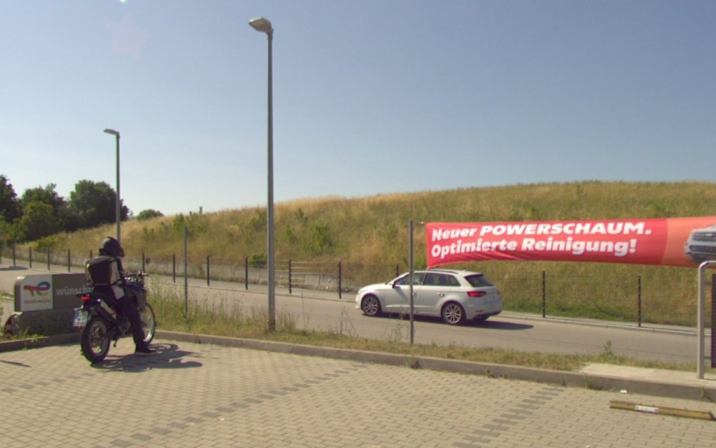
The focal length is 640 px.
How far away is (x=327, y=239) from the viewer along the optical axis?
129 feet

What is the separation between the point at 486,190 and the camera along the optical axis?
5172cm

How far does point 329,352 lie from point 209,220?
4324 cm

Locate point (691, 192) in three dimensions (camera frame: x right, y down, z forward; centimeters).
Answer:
(2049, -183, 4126)

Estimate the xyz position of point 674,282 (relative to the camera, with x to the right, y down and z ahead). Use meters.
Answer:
(12.23, 2.25, 25.75)

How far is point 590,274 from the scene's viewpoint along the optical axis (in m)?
27.8

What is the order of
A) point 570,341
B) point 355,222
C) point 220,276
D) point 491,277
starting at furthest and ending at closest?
point 355,222, point 220,276, point 491,277, point 570,341

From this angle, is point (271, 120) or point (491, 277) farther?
point (491, 277)

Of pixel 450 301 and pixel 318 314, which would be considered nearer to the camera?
pixel 450 301

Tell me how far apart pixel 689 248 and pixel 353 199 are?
1705 inches

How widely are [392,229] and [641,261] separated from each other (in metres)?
28.7

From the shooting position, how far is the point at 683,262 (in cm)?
806

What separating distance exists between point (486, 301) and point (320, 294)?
41.0 ft

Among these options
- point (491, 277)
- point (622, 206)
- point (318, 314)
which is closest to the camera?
point (491, 277)

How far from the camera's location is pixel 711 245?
313 inches

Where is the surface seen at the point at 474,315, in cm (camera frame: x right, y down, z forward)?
(298, 229, 1653)

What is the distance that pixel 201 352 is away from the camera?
9.04m

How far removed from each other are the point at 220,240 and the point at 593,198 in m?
24.8

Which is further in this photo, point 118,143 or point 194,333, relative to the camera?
point 118,143

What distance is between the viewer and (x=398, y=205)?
1719 inches

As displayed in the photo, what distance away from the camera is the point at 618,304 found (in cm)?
2262

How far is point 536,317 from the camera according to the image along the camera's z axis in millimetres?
18943

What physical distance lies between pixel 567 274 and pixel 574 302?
8.16 ft
